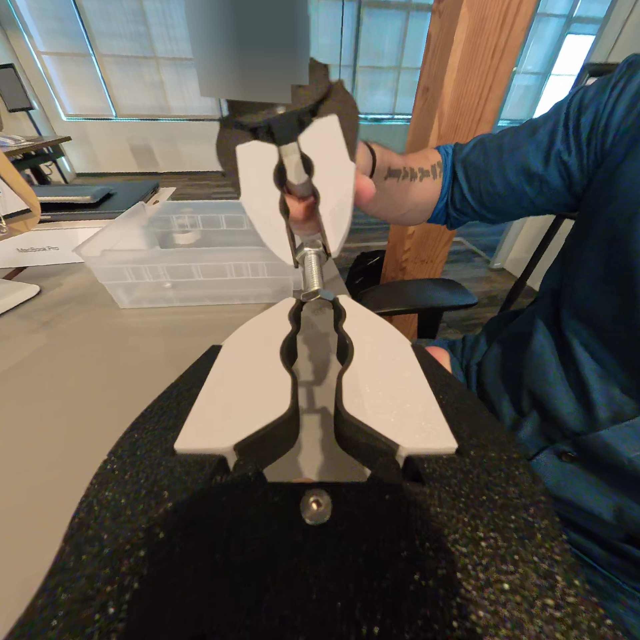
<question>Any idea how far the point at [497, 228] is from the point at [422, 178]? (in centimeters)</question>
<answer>295.8 centimeters</answer>
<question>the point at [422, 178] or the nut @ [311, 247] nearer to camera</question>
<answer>The nut @ [311, 247]</answer>
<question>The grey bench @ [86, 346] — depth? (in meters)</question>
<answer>0.351 meters</answer>
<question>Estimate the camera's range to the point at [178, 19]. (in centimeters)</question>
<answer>349.3 centimeters</answer>
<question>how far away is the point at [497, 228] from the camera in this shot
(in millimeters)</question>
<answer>2728 millimeters</answer>
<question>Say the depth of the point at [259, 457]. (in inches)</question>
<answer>2.7 inches</answer>
